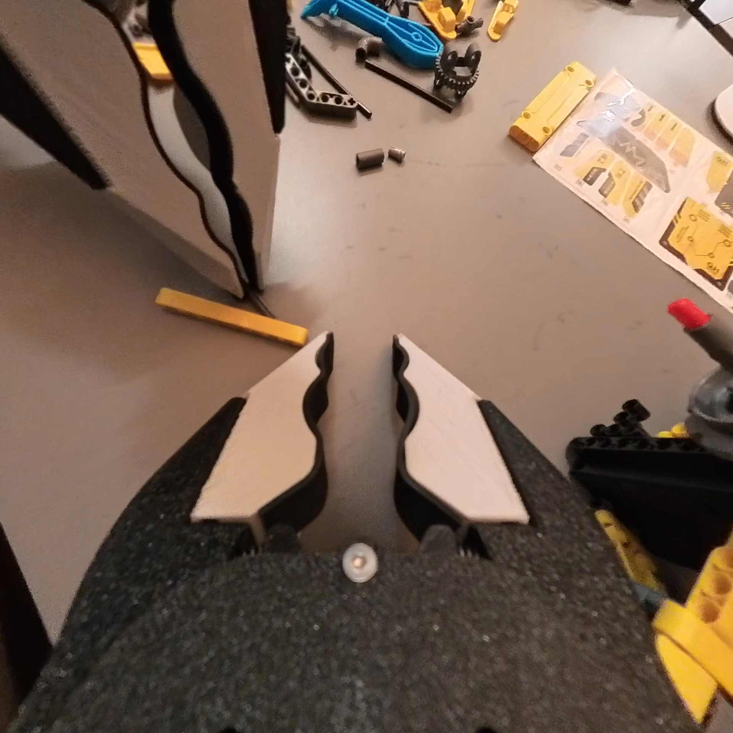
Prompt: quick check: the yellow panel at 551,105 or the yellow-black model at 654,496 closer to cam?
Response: yellow-black model

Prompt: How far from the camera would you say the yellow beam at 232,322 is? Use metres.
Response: 0.144

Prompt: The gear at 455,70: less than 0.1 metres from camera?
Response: no

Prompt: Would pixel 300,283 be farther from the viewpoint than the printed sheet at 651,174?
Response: no

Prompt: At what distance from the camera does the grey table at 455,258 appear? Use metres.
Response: 0.179

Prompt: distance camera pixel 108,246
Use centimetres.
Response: 15.2

